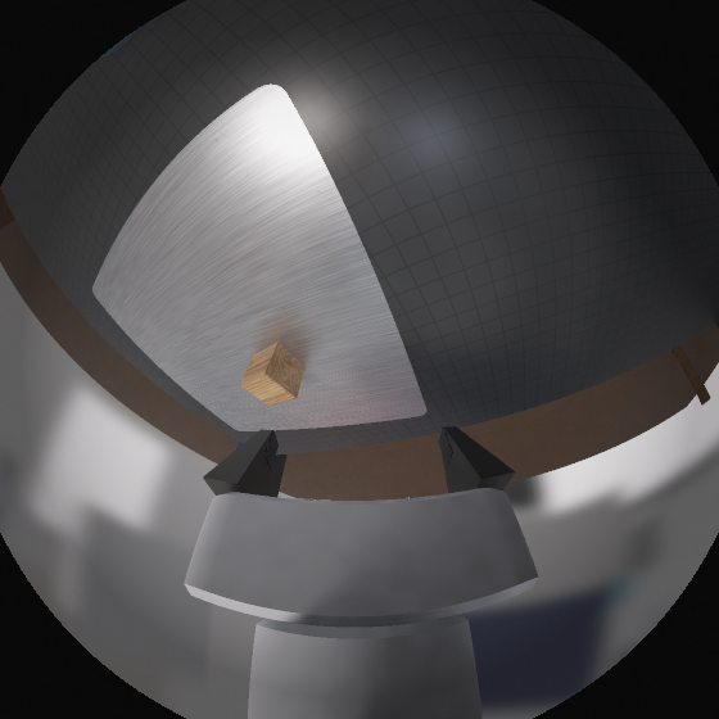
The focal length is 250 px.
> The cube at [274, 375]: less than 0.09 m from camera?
No.
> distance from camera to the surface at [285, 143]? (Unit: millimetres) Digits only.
96
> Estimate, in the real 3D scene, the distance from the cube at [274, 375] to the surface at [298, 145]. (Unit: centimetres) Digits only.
16.8
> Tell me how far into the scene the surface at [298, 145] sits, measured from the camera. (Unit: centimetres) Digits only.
9.7
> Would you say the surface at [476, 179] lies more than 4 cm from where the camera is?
Yes.
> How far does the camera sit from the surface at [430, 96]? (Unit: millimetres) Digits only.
71
